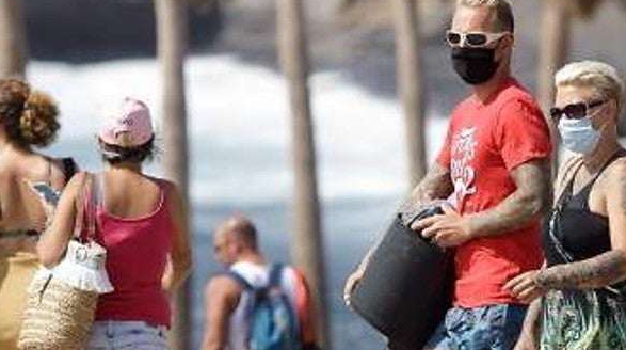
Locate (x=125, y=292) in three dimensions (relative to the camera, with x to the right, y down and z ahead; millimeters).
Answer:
(-631, 396, 11991)

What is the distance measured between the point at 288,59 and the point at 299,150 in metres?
0.99

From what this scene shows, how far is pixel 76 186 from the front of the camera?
11934mm

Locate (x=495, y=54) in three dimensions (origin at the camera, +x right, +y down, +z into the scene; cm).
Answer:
(55, -36, 1068)

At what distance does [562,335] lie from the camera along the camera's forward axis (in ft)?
35.0

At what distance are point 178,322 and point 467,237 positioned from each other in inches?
899

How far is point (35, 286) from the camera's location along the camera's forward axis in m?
11.9

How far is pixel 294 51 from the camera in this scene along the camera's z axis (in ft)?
124

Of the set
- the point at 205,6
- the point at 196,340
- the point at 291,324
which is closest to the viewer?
the point at 291,324

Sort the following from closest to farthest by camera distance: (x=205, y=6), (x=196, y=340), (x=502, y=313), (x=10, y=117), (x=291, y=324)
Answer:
1. (x=502, y=313)
2. (x=10, y=117)
3. (x=291, y=324)
4. (x=205, y=6)
5. (x=196, y=340)

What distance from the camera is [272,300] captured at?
17218mm

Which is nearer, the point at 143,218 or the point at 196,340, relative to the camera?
the point at 143,218

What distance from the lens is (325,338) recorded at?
1439 inches

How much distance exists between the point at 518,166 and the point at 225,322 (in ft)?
21.6

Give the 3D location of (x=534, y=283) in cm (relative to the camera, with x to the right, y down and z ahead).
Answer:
(65, 32, 1047)

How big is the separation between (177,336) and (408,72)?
9.25m

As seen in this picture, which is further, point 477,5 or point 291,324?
point 291,324

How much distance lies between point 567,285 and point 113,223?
6.83ft

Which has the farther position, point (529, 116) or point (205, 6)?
point (205, 6)

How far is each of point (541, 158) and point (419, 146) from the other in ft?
96.4

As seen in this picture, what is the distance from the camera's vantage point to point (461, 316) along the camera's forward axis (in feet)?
35.1

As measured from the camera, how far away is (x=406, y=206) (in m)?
10.9

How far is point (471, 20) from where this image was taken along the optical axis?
10.7 metres
